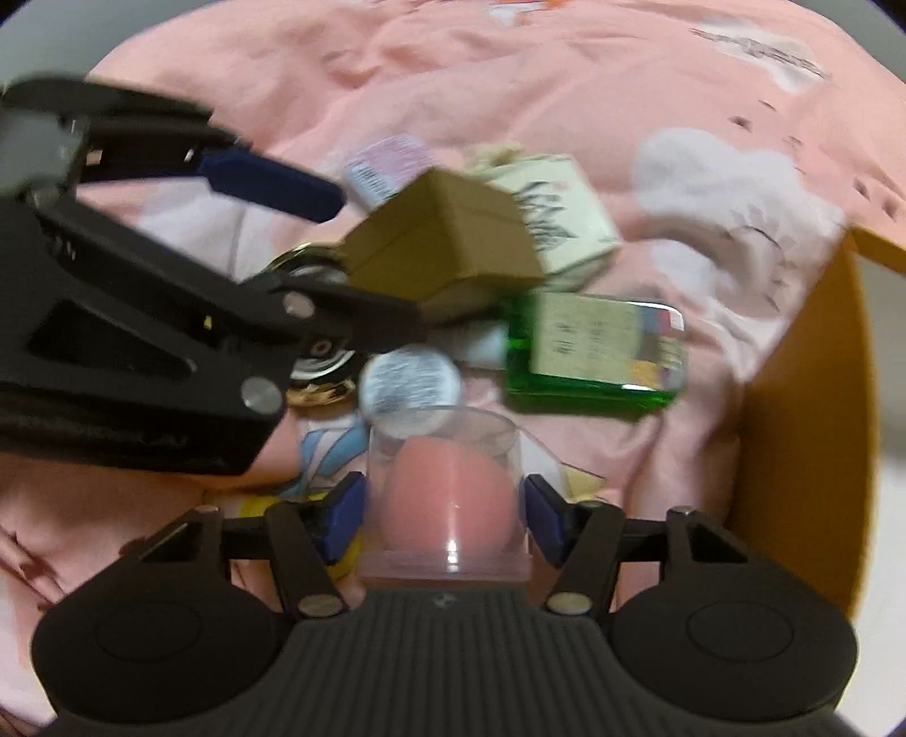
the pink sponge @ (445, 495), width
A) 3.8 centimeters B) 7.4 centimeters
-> A
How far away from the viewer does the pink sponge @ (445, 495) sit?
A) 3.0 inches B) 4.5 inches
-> B
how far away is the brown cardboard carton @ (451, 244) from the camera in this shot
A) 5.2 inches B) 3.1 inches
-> A
